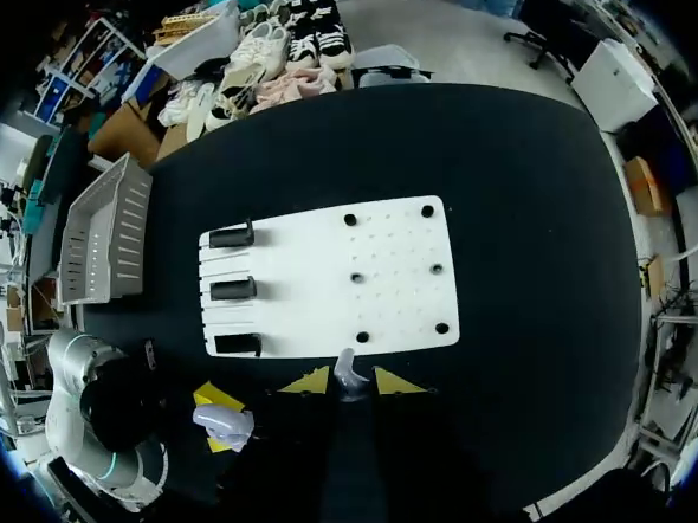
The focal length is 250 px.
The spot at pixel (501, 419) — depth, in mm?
216 millimetres.
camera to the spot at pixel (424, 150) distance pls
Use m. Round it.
0.27 metres.
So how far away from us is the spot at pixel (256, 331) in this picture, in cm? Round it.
26 centimetres.
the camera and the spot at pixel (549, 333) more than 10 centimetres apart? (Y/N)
Y.
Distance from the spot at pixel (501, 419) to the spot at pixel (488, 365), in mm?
83 millimetres.
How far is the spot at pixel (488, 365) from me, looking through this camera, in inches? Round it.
9 inches.
